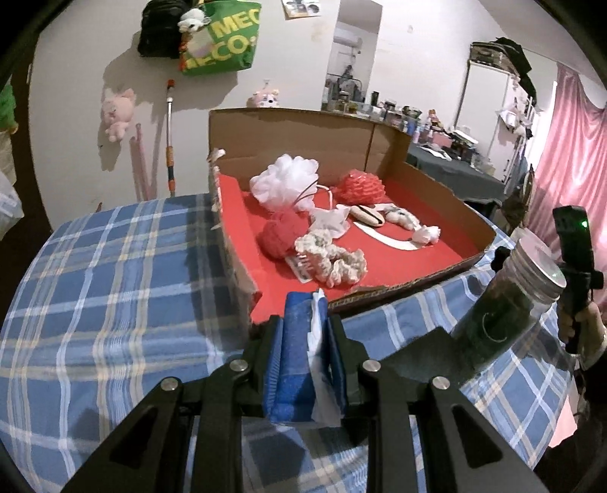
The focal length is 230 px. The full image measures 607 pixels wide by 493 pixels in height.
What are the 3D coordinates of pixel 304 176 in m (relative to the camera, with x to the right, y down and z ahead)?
(0.000, -0.114, 0.291)

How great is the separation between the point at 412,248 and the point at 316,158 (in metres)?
0.214

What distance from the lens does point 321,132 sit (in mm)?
334

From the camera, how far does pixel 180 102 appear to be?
0.809 m

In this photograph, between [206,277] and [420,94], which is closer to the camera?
[206,277]

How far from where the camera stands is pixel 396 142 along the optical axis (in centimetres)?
39.3

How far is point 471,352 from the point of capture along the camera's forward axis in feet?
0.492

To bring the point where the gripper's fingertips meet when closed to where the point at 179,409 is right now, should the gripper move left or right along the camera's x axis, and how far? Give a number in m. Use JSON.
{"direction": "left", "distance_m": 0.041}

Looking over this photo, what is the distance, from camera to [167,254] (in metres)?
0.230

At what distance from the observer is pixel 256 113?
0.277 meters

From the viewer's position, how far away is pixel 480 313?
0.480 feet

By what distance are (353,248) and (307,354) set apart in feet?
0.636

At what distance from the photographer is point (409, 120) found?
3.872ft

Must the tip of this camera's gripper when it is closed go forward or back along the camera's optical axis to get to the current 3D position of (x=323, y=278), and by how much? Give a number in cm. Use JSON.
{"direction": "forward", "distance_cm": 9.4}

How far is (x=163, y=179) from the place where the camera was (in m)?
1.021

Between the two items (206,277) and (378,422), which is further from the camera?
(206,277)

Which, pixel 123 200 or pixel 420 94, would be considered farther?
pixel 420 94

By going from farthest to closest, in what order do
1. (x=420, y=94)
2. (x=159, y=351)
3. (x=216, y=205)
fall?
(x=420, y=94), (x=216, y=205), (x=159, y=351)

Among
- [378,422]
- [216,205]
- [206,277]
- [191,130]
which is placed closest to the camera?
[378,422]

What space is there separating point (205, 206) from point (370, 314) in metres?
0.269

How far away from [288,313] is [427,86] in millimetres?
1934

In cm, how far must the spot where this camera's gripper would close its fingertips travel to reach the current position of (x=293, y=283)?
9.3

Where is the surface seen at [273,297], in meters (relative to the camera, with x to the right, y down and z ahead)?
(-0.027, 0.030, 0.202)

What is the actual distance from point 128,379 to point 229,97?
122.0 cm

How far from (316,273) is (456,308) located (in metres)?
0.173

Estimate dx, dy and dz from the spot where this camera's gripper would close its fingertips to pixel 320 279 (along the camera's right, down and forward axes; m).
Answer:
(0.017, -0.019, 0.096)

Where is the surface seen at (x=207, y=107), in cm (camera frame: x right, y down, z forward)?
(-47.8, -76.9, 89.0)
